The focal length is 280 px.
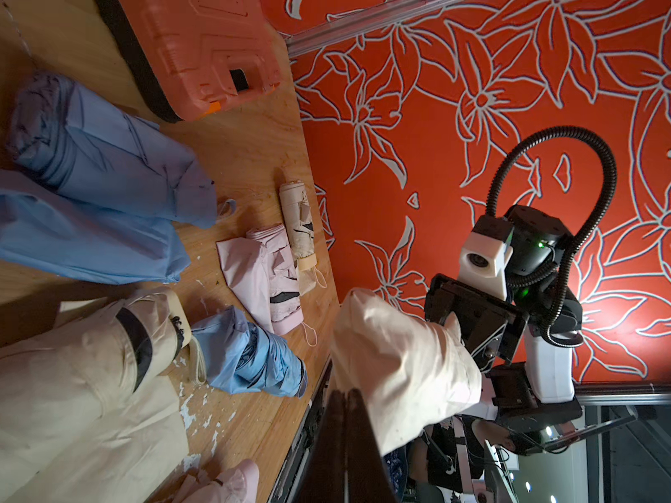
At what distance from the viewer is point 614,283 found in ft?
2.321

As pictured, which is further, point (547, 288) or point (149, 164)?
point (547, 288)

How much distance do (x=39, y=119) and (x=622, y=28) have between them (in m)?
0.996

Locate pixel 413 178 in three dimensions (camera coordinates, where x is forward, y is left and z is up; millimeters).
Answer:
(772, -218, 191)

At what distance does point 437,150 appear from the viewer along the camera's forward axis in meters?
0.740

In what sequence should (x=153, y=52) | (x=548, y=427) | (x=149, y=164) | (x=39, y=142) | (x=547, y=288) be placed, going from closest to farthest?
(x=39, y=142) < (x=149, y=164) < (x=153, y=52) < (x=547, y=288) < (x=548, y=427)

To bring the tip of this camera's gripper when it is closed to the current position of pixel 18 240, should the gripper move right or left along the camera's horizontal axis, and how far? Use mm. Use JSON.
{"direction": "left", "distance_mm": 159}

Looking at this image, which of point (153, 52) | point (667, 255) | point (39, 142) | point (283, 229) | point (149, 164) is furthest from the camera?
point (667, 255)

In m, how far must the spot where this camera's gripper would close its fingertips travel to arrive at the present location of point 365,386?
0.064

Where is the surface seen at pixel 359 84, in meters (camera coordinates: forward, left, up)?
(0.751, -0.066, 0.424)

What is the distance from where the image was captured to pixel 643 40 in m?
0.585

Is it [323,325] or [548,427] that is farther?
[323,325]

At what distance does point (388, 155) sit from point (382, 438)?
28.42 inches

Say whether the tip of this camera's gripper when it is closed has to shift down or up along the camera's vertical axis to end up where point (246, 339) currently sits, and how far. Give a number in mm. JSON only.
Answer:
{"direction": "down", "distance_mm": 38}

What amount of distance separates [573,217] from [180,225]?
868 mm

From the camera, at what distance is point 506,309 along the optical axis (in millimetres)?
291

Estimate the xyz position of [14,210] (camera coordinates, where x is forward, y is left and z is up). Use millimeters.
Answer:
(142, 156, 19)

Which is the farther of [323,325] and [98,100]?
[323,325]

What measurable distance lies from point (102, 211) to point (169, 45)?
15.1cm

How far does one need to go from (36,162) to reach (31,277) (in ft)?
0.226

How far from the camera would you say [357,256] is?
2.839 ft

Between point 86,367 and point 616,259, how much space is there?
3.308ft

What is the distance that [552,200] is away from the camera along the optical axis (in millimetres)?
699

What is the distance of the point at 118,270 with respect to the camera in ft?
0.676

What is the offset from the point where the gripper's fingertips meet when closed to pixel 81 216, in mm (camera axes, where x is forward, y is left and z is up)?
(83, 160, 68)

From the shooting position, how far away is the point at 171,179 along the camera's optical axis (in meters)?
0.252

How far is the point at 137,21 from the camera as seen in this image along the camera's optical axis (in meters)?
0.244
